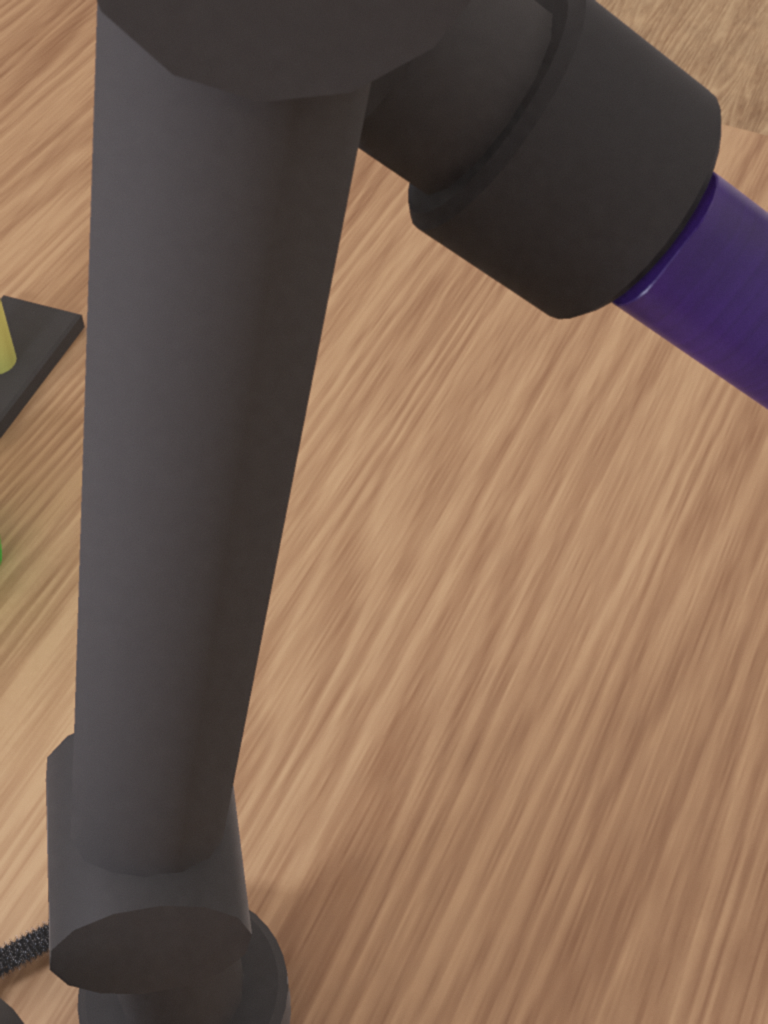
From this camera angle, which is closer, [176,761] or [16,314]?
[176,761]

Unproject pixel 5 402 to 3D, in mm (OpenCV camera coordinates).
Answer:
(-239, -69, 852)

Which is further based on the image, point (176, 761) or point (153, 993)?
point (153, 993)

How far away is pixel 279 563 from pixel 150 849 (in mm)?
359

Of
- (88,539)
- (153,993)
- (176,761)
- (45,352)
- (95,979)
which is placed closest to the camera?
(88,539)

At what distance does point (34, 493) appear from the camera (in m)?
0.822

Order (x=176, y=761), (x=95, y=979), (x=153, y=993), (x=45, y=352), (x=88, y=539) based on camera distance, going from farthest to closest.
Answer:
(x=45, y=352) > (x=153, y=993) > (x=95, y=979) > (x=176, y=761) > (x=88, y=539)

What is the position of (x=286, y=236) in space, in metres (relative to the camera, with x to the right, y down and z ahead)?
(-0.019, -0.054, 0.267)

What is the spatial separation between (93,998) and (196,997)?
0.235ft

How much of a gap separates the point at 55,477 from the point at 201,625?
50.4 centimetres

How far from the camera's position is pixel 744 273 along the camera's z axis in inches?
13.11

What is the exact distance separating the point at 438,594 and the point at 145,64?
1.809ft

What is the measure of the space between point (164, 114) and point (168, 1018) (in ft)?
1.345

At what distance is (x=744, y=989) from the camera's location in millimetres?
623

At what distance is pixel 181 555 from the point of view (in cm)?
33.1

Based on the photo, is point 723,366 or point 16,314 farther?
point 16,314

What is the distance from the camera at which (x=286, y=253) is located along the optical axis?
270 mm

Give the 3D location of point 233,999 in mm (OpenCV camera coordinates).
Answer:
(-64, 206, 571)

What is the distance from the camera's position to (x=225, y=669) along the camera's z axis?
37.6 centimetres

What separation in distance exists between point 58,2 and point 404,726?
80.9cm

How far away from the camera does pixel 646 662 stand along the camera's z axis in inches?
29.21

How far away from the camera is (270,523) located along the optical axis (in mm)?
339

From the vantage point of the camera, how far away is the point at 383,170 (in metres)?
1.041
